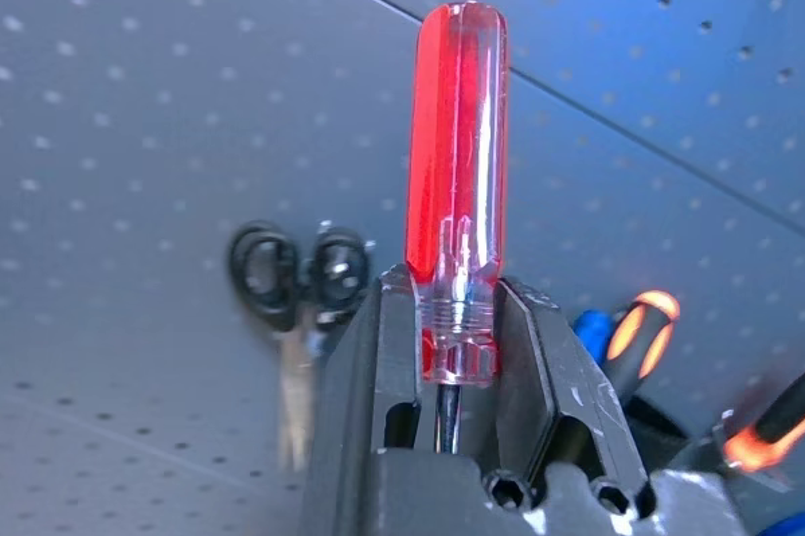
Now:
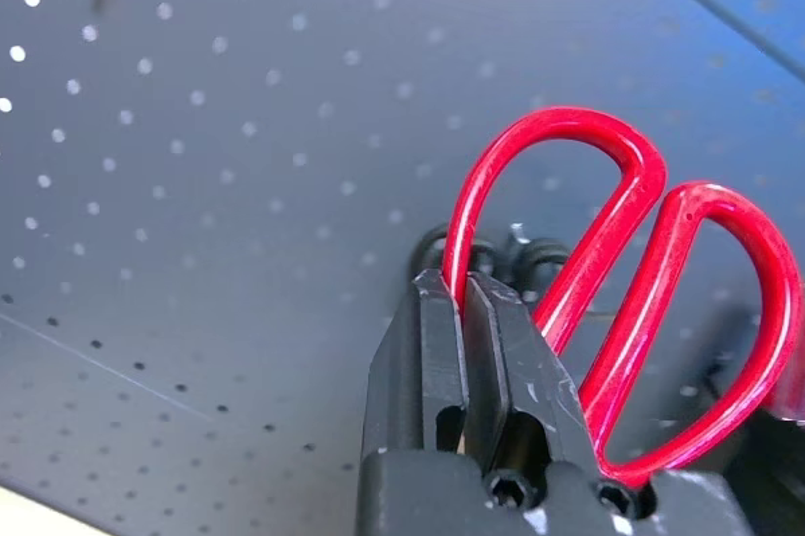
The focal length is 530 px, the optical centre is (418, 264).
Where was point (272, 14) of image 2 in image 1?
[104, 90]
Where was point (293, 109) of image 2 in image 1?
[131, 163]
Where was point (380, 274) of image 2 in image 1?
[223, 292]
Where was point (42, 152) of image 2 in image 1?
out of view
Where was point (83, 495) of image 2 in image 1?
out of view
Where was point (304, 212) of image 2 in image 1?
[152, 246]
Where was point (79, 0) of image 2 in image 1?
out of view
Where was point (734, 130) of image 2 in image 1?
hidden
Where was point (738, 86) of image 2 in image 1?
hidden
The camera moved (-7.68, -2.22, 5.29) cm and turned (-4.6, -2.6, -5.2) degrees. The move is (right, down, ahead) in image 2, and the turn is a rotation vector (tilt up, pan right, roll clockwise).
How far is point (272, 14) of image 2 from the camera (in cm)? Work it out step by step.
In image 1: (104, 90)
Lens distortion: small
Without the rotation = (104, 90) rotated by (4.6, 2.6, 5.2) degrees = (145, 19)
Shift in x = 145 - 272 = -127 px
Pixels from centre = 145 - 418 = -273 px
Depth = (focal length × move right - pixels from centre × move ahead) / shift = (530 × (-7.68) - (-273) × 5.29) / (-127) = (-4070.4 - (-1444.17)) / (-127) = -2626.23 / (-127) = 20.7 cm
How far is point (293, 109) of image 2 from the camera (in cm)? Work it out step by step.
In image 1: (131, 163)
Lens distortion: small
Without the rotation = (131, 163) rotated by (4.6, 2.6, 5.2) degrees = (168, 96)
Shift in x = 168 - 293 = -125 px
Pixels from centre = 168 - 418 = -250 px
Depth = (focal length × move right - pixels from centre × move ahead) / shift = (530 × (-7.68) - (-250) × 5.29) / (-125) = (-4070.4 - (-1322.5)) / (-125) = -2747.9 / (-125) = 22.0 cm
